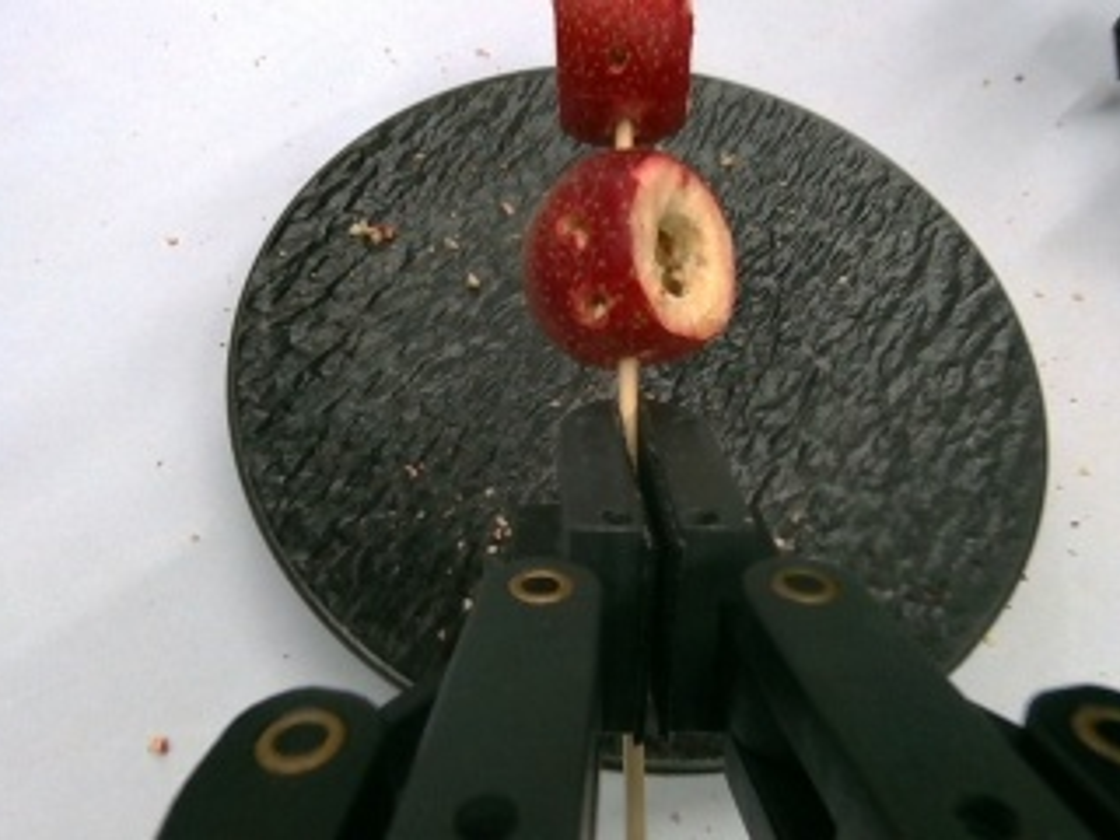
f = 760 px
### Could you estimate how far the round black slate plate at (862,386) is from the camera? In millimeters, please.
About 207 millimeters from the camera.

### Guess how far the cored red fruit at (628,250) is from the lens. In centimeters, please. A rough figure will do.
Estimated at 9 centimeters.

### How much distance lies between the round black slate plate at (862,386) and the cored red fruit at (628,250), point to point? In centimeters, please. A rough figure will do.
Around 14 centimeters, point to point.

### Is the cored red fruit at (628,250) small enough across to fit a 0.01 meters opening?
No.

